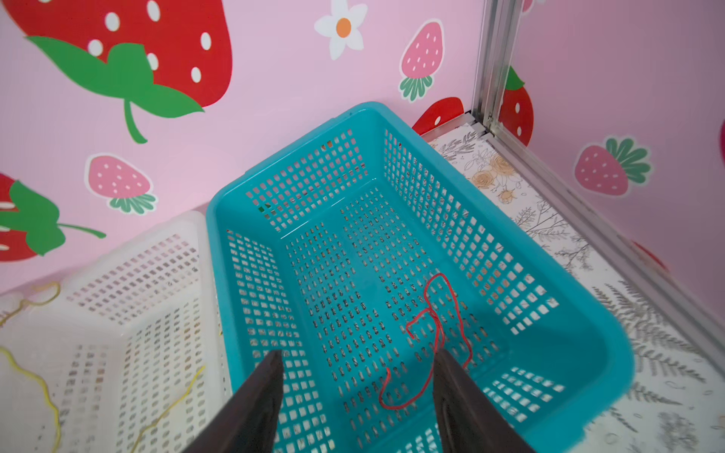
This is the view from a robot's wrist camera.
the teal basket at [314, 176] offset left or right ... 5.9 centimeters left
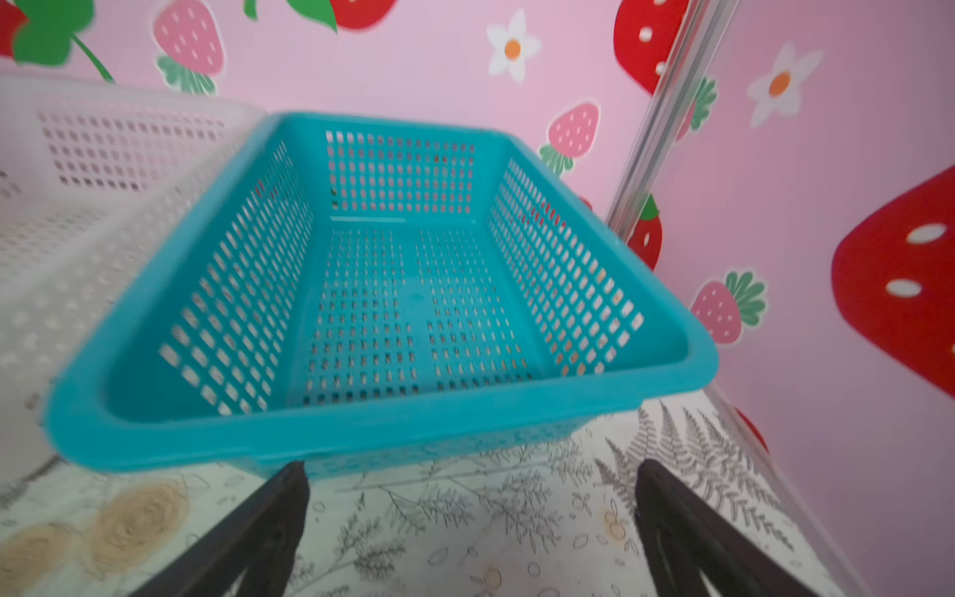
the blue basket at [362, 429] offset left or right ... 3.4 centimeters left
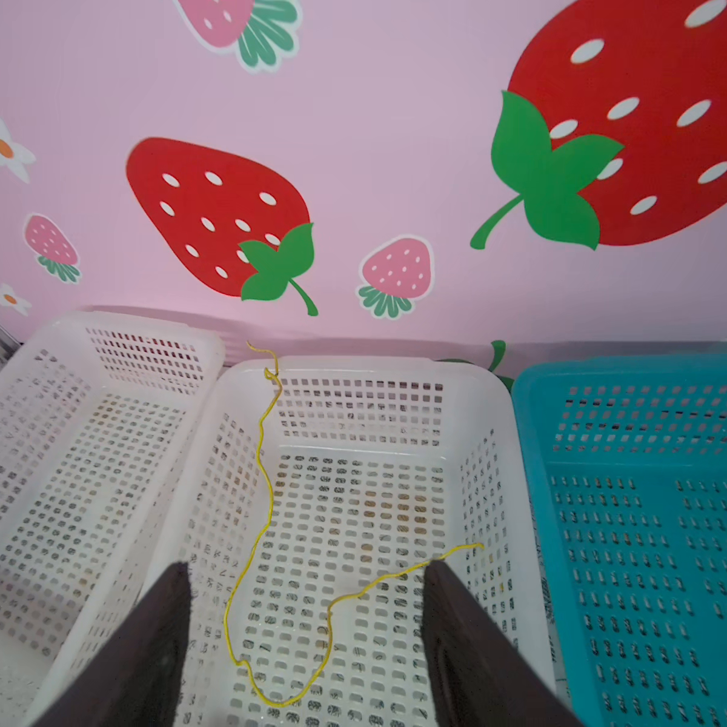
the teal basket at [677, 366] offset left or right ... 29.2 centimeters right
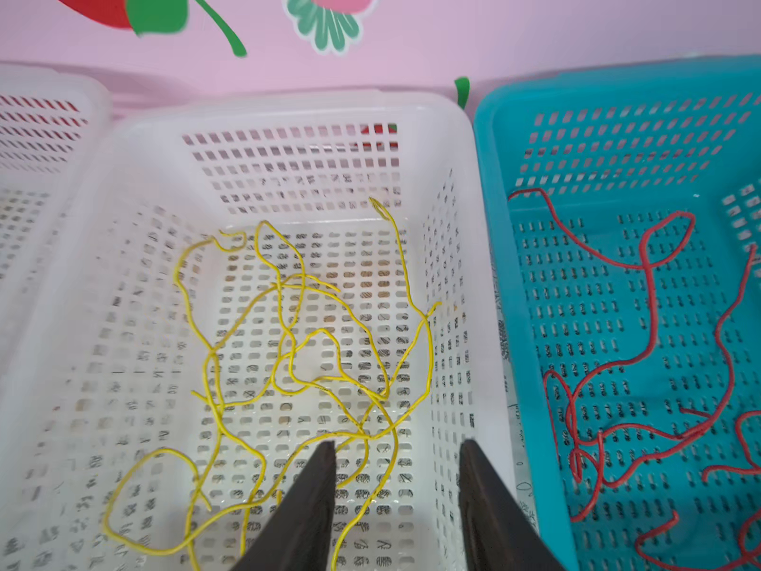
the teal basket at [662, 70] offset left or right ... 18.6 centimeters right
